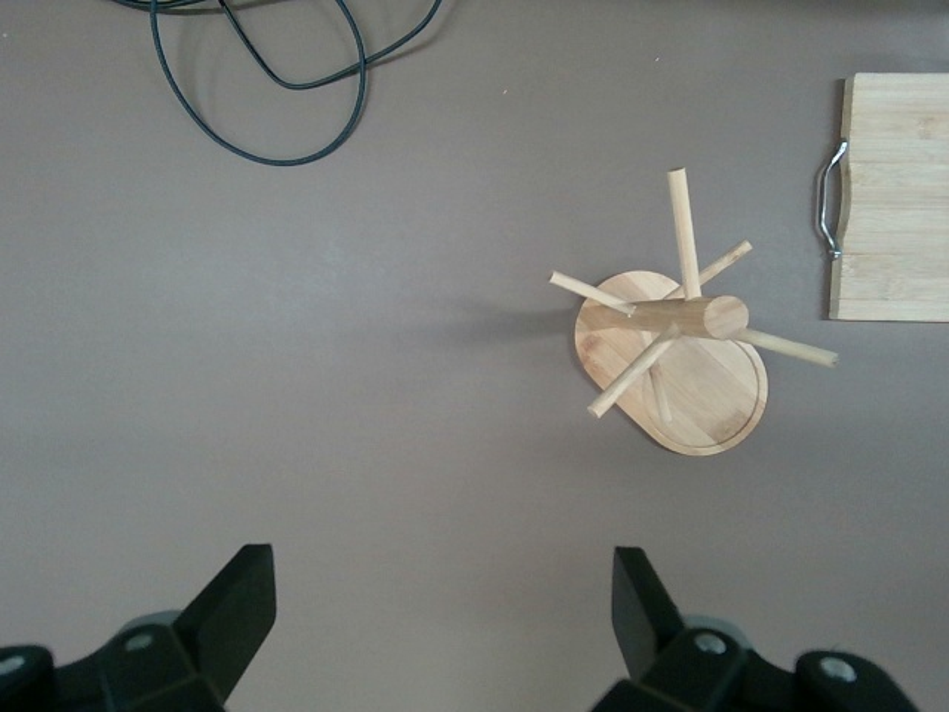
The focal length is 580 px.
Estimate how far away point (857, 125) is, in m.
0.561
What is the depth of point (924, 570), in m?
0.611
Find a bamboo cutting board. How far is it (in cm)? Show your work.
Pixel: (891, 273)
Edges: (888, 74), (888, 319)
Apparent size = 319 - 74 = 245 px
Actual size ≈ 23.8 cm
Distance = focal length × actual size / apparent size = 580 × 23.8 / 245 = 56.3 cm
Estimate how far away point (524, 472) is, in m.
0.615
